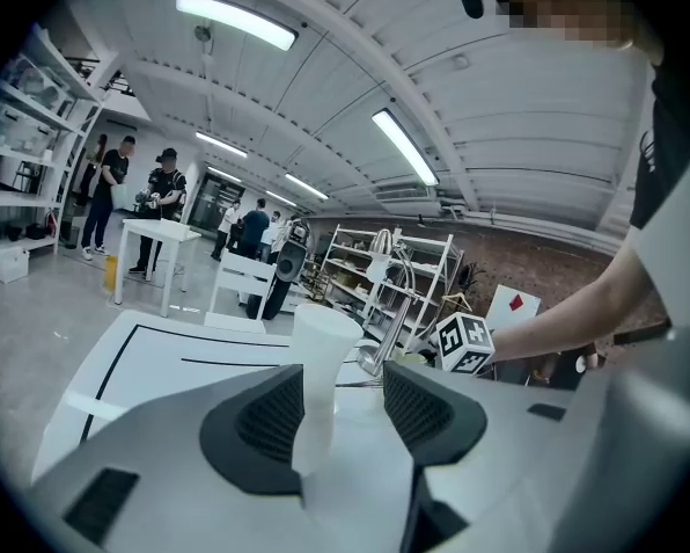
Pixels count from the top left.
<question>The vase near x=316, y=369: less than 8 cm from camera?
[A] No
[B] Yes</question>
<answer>A</answer>
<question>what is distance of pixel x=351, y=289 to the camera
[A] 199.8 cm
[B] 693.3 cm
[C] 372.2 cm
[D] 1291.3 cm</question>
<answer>C</answer>
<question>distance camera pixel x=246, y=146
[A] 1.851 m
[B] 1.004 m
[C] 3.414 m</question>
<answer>C</answer>
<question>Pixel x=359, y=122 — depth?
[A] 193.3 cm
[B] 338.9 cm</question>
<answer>A</answer>
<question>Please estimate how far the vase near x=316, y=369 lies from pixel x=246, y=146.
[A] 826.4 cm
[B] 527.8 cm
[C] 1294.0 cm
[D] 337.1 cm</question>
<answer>B</answer>
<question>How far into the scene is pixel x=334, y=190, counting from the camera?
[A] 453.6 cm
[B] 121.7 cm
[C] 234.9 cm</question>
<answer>A</answer>
